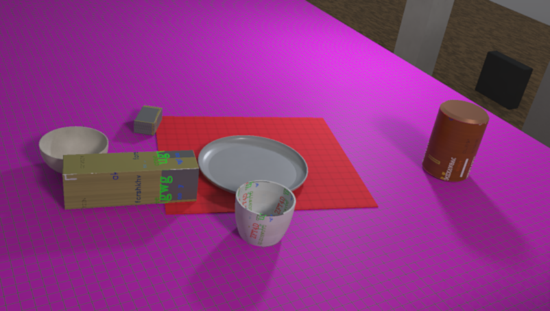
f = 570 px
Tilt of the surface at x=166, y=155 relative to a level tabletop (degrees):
0
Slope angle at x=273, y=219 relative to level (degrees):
89
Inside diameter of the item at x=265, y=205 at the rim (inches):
2.7
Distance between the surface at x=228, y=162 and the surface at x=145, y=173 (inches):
6.4
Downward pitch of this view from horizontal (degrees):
31
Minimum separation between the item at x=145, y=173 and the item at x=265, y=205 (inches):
2.4
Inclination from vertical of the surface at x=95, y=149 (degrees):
37
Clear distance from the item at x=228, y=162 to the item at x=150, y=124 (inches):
3.5
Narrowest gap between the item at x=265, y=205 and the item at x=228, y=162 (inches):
1.0
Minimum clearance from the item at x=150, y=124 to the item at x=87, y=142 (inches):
3.2
